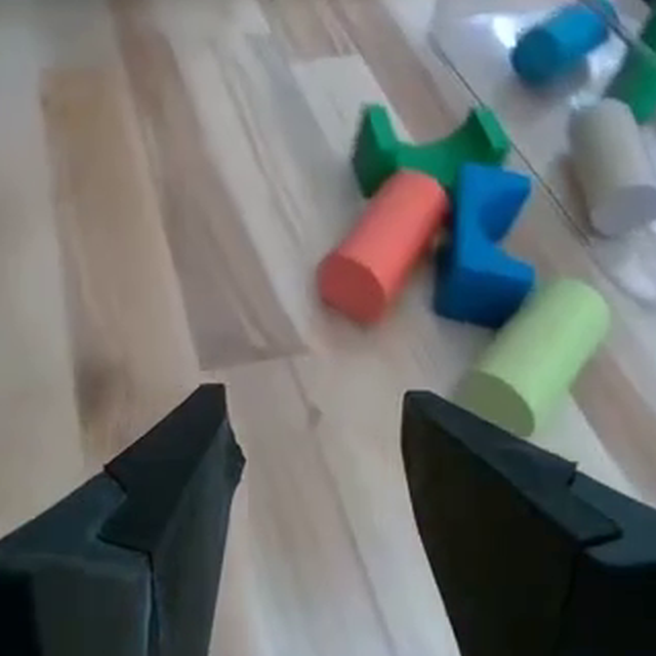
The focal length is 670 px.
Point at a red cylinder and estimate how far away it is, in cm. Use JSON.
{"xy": [384, 244], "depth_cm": 24.6}
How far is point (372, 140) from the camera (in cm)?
28.9
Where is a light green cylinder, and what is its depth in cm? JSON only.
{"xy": [538, 349], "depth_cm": 22.4}
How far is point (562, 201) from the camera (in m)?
0.312
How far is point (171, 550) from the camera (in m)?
0.065
